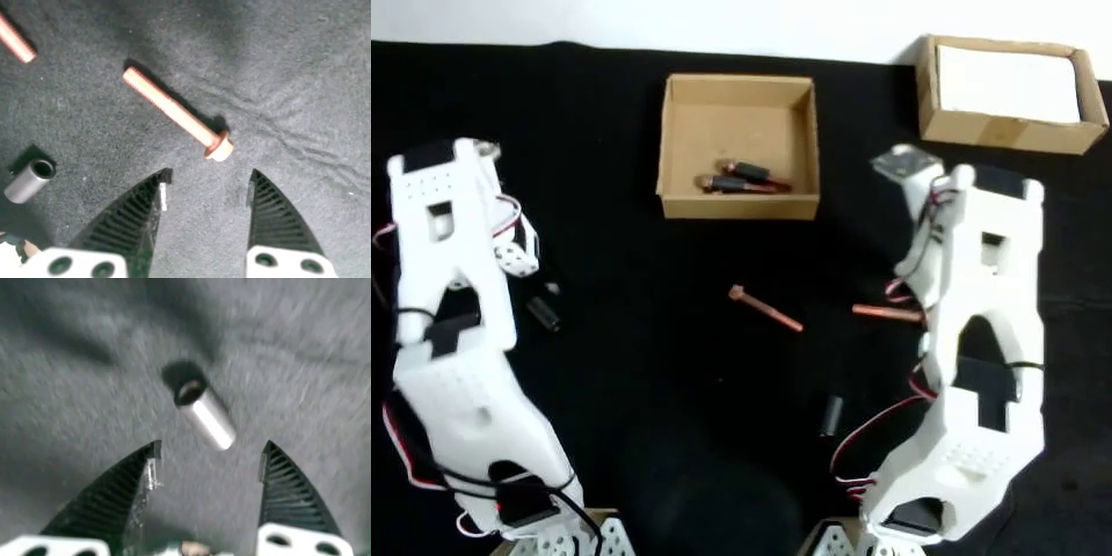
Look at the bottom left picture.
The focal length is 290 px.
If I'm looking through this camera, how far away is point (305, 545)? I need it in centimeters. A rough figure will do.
Approximately 7cm.
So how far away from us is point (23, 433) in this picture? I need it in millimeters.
Estimated at 144mm.
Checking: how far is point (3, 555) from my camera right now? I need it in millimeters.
Roughly 70mm.
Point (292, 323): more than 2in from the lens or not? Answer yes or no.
Yes.
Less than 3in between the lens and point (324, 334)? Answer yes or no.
No.
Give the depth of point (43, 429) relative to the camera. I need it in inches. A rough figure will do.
Point (43, 429) sits about 6in away.
